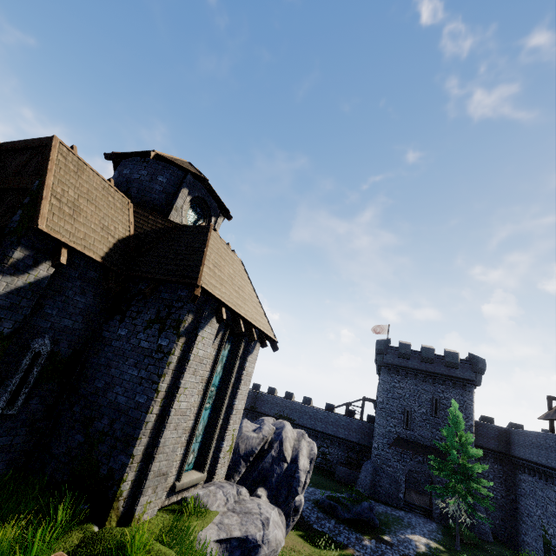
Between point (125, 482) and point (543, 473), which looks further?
point (543, 473)

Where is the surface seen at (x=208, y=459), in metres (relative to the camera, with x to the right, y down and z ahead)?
(-2.42, 6.34, 9.73)

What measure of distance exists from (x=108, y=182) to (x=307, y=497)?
26.7 meters

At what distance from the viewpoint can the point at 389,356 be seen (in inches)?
1375

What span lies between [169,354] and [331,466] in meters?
36.7

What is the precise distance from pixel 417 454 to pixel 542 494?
10.00 metres

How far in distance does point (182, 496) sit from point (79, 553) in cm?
398

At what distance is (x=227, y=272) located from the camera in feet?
35.0

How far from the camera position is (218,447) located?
10.4 m

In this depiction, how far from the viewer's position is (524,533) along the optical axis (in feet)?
86.6

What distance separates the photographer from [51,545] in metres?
5.36

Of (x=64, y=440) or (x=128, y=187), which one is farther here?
(x=128, y=187)

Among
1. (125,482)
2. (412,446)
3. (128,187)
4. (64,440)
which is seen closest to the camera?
(125,482)

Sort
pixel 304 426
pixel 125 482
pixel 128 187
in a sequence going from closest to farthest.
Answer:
pixel 125 482, pixel 128 187, pixel 304 426

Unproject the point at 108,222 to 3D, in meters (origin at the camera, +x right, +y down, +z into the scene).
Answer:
(-5.58, -1.81, 9.14)

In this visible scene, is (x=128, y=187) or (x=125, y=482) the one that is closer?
(x=125, y=482)

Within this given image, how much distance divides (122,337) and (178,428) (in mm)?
3116

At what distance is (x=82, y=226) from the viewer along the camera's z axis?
26.0ft

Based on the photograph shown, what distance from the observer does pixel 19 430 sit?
7066 mm

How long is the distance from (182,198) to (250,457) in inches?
460

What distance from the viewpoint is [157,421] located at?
7.35 meters

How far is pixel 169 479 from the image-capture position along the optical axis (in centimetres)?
809

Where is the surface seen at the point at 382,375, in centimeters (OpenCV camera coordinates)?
(1309, 1222, 3475)
